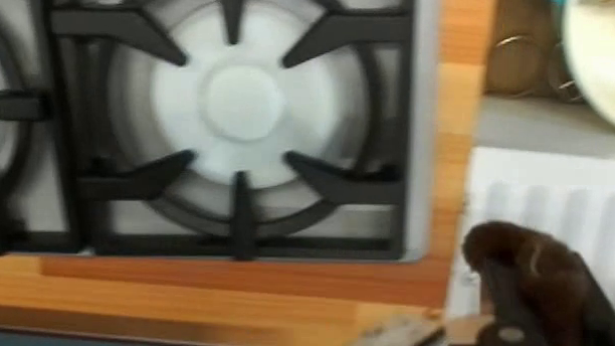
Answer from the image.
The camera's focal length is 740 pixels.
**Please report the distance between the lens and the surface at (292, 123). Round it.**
I'd estimate 31 centimetres.

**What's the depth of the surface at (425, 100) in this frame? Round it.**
About 30 centimetres.

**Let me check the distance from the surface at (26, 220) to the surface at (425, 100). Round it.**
It comes to 18 centimetres.

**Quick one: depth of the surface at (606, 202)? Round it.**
32 centimetres from the camera.

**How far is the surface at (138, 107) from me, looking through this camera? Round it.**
The surface at (138, 107) sits about 31 centimetres away.

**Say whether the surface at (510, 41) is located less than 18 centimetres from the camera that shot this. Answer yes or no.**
no

